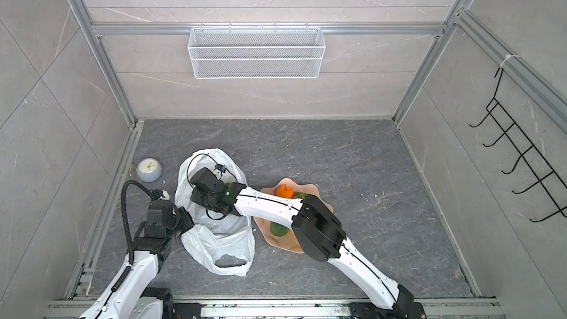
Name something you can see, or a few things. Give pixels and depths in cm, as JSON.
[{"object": "small white round clock", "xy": [149, 170], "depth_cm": 100.9}, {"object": "white wire mesh basket", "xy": [293, 57], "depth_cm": 95.1}]
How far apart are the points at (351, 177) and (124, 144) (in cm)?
94.8
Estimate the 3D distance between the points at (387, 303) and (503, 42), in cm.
74.9
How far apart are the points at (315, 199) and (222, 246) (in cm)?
35.2
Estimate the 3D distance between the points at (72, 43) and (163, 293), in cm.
78.3
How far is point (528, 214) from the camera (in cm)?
69.2
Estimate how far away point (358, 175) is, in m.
1.05
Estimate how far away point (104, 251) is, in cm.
87.2
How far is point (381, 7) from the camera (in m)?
0.90
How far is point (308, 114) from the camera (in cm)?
126.2
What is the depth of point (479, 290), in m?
0.84
